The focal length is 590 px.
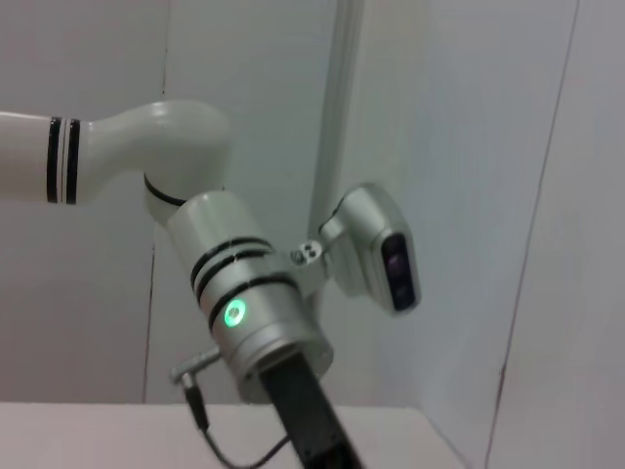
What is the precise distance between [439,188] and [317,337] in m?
0.538

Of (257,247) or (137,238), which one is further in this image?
(137,238)

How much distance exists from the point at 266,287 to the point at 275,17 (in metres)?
1.179

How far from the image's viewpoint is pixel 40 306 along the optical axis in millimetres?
1527

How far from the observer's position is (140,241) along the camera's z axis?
4.986ft

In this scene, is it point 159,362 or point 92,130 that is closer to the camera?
point 92,130

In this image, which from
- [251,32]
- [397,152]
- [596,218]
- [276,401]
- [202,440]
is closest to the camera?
[276,401]

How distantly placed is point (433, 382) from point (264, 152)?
83.4 cm

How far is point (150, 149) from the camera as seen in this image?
0.383 metres

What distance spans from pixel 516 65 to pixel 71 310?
50.94 inches

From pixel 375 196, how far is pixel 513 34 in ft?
1.364

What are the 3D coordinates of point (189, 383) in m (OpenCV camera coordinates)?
(-0.075, 0.085, 0.344)

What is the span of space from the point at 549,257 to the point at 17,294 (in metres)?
1.356

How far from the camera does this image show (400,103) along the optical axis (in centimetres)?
97.8

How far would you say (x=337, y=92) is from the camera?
1340mm

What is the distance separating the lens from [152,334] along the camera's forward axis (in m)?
1.589

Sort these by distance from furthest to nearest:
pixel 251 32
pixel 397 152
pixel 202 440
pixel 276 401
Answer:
pixel 251 32, pixel 397 152, pixel 202 440, pixel 276 401

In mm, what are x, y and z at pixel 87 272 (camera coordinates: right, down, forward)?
(-593, 90, 1524)

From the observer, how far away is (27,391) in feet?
5.245

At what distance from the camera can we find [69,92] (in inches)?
55.99

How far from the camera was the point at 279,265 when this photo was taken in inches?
13.63

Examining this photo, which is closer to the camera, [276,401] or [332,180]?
[276,401]

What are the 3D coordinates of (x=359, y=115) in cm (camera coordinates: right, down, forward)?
(8.2, -24.6, 120.0)
